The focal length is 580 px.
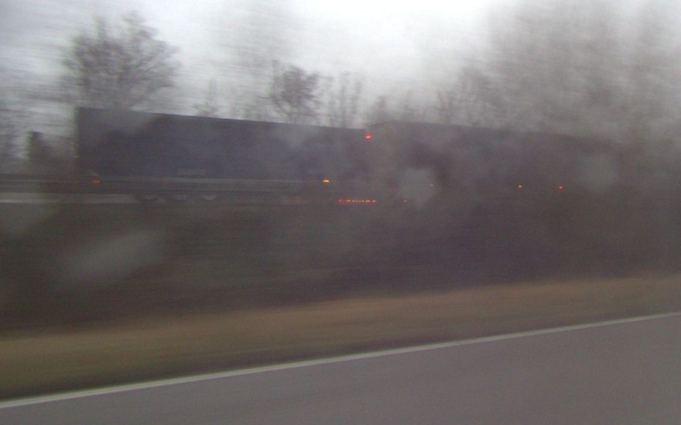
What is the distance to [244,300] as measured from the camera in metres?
10.0

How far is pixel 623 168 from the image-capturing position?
14.8 m

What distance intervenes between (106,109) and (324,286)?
17.9 ft

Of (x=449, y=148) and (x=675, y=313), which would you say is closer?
(x=675, y=313)

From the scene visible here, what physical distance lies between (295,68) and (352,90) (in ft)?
5.25

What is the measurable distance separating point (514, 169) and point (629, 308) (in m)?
7.30

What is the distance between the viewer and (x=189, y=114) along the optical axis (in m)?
13.5

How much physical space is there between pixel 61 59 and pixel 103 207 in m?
4.36

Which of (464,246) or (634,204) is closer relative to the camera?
(464,246)

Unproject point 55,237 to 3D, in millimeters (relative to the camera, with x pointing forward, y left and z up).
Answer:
(9213, 4141, -341)

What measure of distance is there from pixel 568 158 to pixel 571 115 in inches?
41.4

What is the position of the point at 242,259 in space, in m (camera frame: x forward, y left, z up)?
(13.13, 2.11, -0.99)

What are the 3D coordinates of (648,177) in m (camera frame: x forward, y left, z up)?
(14.27, -8.12, 0.89)

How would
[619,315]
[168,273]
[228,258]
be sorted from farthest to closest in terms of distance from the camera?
[228,258]
[168,273]
[619,315]

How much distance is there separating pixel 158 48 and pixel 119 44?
126cm

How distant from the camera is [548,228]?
12360 millimetres

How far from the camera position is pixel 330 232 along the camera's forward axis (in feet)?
39.4

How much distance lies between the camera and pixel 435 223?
12.6 meters

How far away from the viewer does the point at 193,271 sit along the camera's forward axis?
10.5 meters

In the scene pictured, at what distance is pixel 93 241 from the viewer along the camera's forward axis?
9.58 metres

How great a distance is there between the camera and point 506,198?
12170mm

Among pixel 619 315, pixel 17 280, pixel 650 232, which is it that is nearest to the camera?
pixel 619 315

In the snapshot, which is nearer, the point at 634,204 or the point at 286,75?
the point at 286,75
